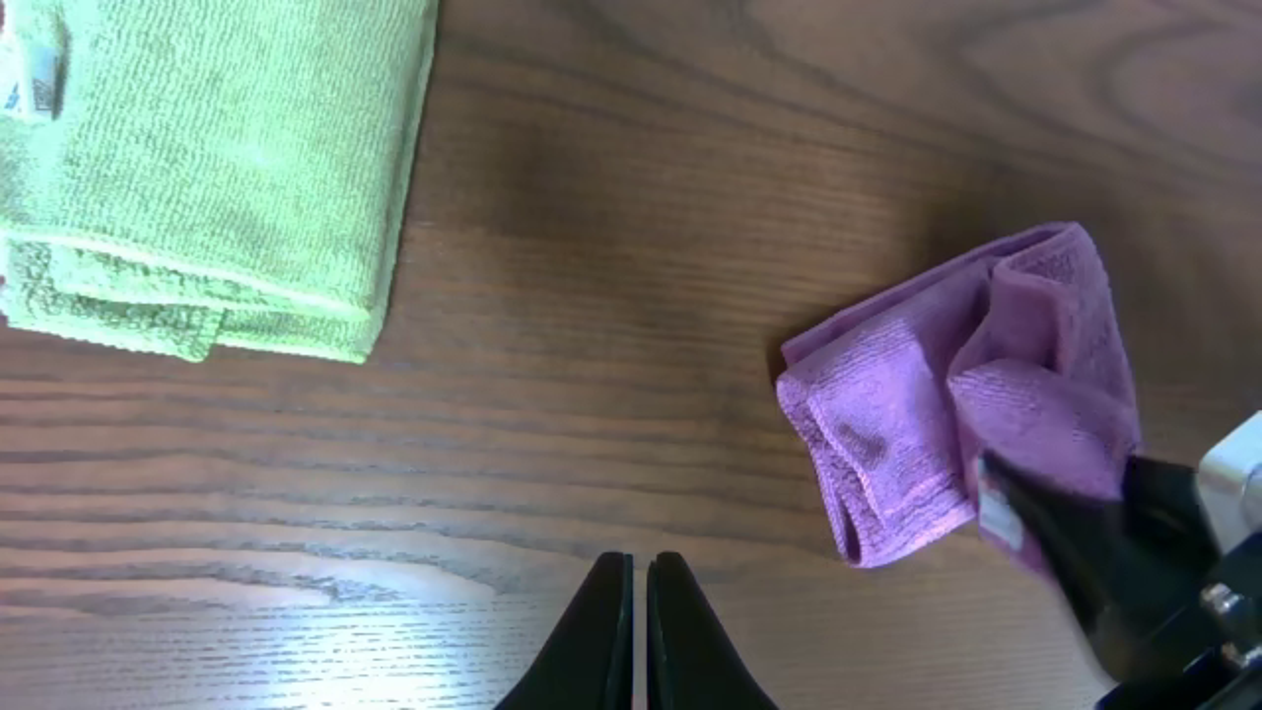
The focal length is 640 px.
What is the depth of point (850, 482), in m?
0.263
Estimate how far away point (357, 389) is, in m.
0.242
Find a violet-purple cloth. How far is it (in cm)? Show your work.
Location: (971, 363)
Endpoints: (805, 439), (1123, 349)
Apparent size = sqrt((1123 - 805)^2 + (439 - 349)^2) = 330 px
Physical size ≈ 13.8 cm
Distance from the camera = focal length * physical size / apparent size = 640 * 13.8 / 330 = 26.8 cm
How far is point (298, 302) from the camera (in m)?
0.205
